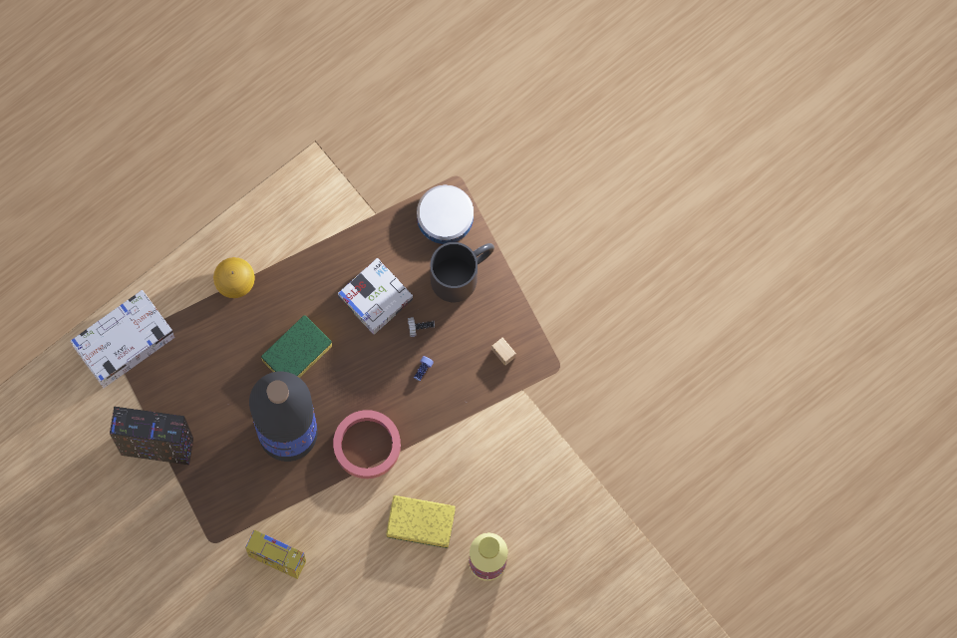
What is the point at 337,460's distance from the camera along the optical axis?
4.740 metres

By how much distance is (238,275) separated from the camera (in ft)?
15.594

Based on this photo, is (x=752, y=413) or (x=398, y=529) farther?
(x=752, y=413)

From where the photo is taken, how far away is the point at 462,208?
4.801 meters

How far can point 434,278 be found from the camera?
15.492 ft

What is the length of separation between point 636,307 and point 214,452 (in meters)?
0.977

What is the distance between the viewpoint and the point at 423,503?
4.713 meters

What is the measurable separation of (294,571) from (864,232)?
1347 mm

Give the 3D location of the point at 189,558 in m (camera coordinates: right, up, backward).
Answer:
(-0.424, -0.352, -4.716)

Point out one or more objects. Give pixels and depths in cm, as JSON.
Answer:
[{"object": "box", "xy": [123, 339], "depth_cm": 473.3}]

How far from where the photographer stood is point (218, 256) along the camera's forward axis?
15.804 feet

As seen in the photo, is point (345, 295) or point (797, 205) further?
point (797, 205)

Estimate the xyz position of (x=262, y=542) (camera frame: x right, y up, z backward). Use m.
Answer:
(-0.312, -0.323, -4.635)

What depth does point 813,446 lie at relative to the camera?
17.685 ft

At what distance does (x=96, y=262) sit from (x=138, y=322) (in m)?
0.728

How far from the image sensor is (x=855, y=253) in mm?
5465

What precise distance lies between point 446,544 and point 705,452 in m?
0.815
